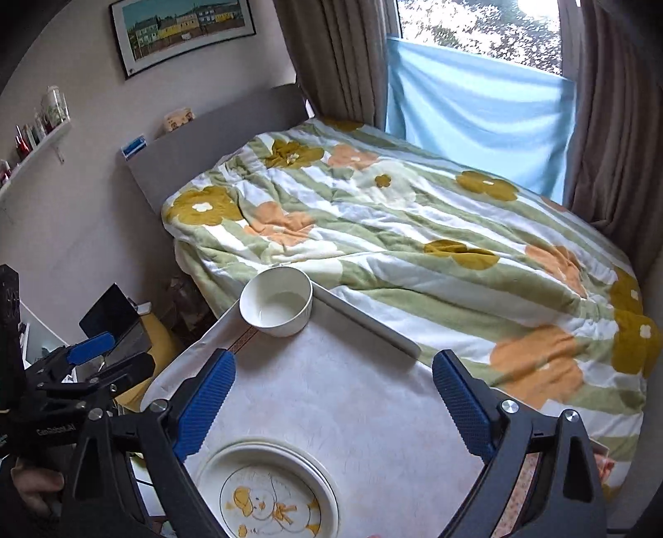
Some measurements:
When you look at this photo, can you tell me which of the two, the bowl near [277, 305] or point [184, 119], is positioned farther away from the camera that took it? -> point [184, 119]
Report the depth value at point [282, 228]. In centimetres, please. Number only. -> 83.4
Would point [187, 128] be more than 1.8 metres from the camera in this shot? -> nope
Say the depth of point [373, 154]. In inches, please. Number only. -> 41.3
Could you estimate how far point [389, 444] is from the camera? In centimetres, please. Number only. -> 25.2
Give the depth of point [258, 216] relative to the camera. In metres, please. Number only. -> 0.859
